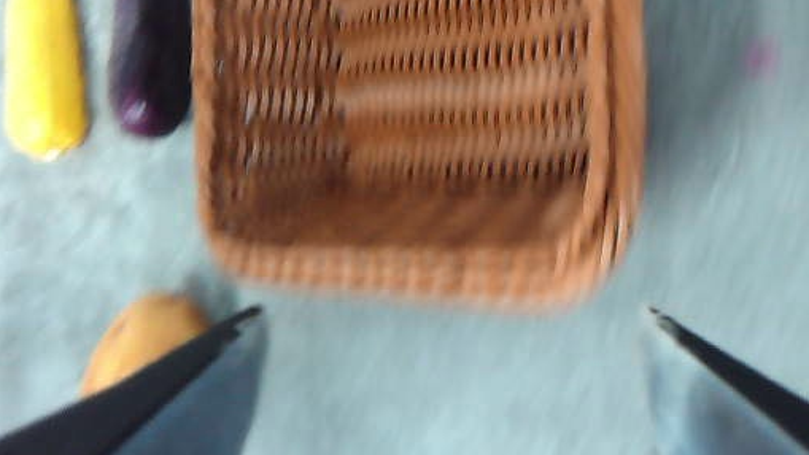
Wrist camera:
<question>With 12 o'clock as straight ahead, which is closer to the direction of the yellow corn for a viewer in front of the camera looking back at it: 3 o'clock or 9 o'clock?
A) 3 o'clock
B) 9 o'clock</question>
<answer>A) 3 o'clock</answer>
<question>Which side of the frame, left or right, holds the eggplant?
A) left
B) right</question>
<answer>A) left</answer>
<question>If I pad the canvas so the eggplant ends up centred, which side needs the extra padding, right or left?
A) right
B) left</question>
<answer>B) left</answer>
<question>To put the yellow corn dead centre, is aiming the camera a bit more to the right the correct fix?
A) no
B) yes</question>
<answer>A) no</answer>
